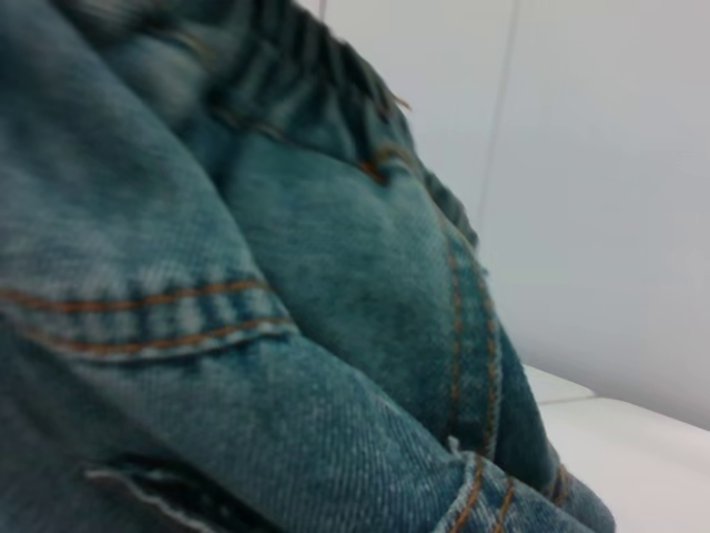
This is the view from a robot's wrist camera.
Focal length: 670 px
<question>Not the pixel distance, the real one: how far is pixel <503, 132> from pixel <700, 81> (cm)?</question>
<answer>Around 26.0 cm, point to point.</answer>
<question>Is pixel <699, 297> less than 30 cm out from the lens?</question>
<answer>No.</answer>
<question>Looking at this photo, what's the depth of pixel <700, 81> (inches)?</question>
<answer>I'd say 29.4 in.</answer>
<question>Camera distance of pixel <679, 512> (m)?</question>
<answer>Roughly 0.460 m.</answer>
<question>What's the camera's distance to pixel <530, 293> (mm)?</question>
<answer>Roughly 894 mm.</answer>
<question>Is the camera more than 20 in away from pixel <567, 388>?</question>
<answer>Yes.</answer>
